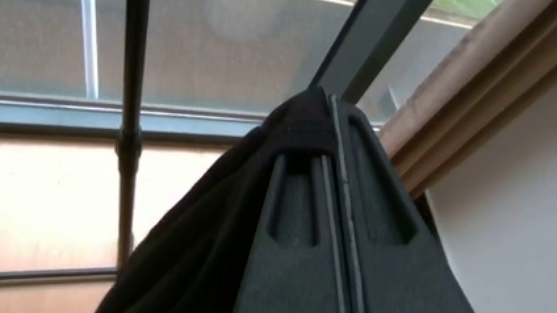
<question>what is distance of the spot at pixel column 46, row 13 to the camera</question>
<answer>102.3 centimetres</answer>
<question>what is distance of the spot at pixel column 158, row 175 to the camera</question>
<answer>130.4 centimetres</answer>
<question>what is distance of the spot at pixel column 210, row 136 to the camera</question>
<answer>140.9 centimetres</answer>
